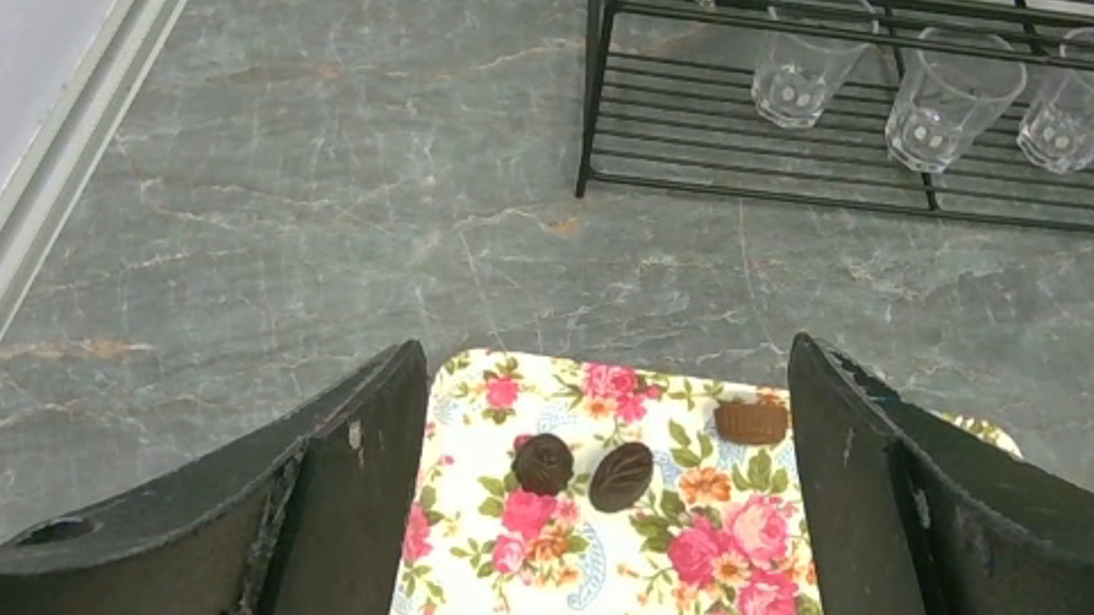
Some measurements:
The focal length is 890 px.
In reality, the dark chocolate near [545, 461] is 2.7 centimetres wide.
